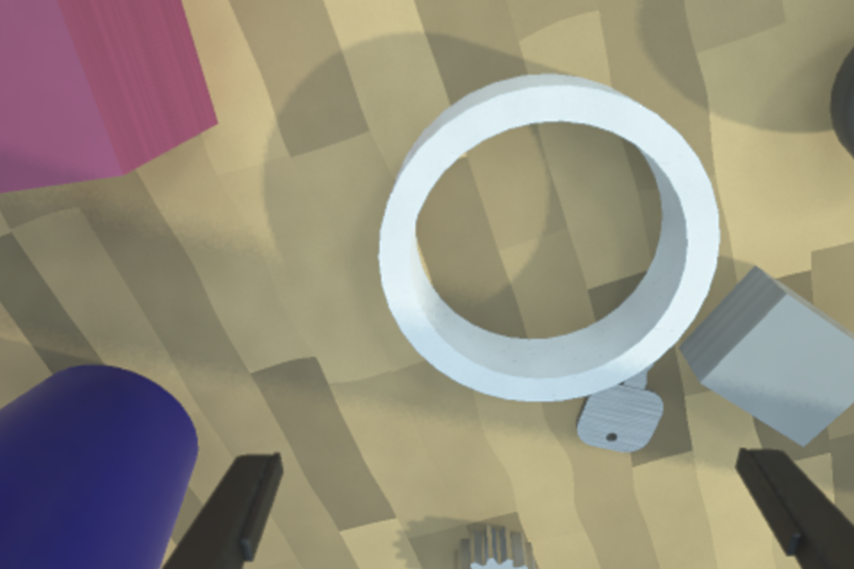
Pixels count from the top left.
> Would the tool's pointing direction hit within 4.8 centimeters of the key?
No
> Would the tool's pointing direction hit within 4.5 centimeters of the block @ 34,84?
No
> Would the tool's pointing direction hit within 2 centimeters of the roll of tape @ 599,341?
No
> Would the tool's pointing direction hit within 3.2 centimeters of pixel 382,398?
No
